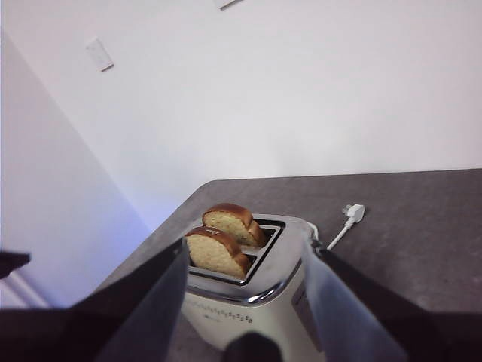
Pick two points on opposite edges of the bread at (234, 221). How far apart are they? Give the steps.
Actual span ≈ 9.9 cm
Edges: (209, 209), (265, 237)
Span in the image = sqrt((265 - 209)^2 + (237 - 209)^2) = 63 px
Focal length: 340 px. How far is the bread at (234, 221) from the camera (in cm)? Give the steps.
Depth = focal length * actual span / span in the image = 340 * 9.9 / 63 = 53.4 cm
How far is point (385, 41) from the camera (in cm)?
64.6
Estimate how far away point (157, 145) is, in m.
1.208
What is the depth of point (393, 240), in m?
0.626
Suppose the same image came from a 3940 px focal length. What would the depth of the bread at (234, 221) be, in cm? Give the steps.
Depth = focal length * actual span / span in the image = 3940 * 9.9 / 63 = 619.1 cm
